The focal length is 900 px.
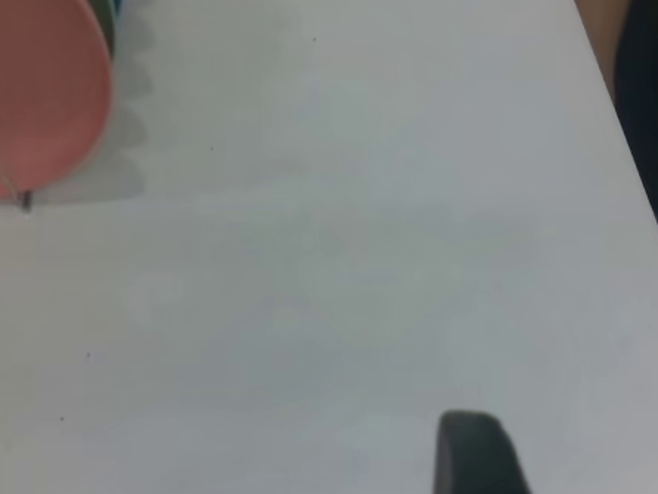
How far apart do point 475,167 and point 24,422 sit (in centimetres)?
29.2

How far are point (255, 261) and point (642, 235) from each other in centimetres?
22.0

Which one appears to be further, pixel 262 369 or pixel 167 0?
pixel 167 0

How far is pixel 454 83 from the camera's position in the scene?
0.576 metres

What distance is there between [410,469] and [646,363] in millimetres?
142

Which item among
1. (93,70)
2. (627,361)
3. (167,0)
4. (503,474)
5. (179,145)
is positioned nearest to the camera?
(503,474)

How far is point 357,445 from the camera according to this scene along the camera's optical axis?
17.39 inches

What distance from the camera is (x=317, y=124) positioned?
54.7 cm

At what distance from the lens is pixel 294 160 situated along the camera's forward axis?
1.743 ft

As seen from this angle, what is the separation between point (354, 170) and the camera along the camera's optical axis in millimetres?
532

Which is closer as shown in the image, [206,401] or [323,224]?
[206,401]

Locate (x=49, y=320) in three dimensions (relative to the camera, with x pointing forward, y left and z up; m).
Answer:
(0.459, 0.145, -0.038)

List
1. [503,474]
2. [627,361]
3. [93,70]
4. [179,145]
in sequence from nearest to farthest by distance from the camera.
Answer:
[503,474], [93,70], [627,361], [179,145]

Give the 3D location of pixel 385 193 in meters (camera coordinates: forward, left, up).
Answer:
(0.525, -0.032, 0.031)

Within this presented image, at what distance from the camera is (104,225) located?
49.4 cm

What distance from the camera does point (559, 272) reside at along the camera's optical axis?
50.8 centimetres

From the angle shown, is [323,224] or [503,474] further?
[323,224]

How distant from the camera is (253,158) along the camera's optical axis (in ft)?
1.735

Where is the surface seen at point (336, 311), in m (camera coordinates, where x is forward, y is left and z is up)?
(0.480, -0.004, -0.034)

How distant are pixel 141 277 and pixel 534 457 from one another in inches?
8.69

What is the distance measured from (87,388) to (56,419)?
0.021 meters

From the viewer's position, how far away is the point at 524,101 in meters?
0.573

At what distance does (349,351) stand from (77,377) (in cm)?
13.9
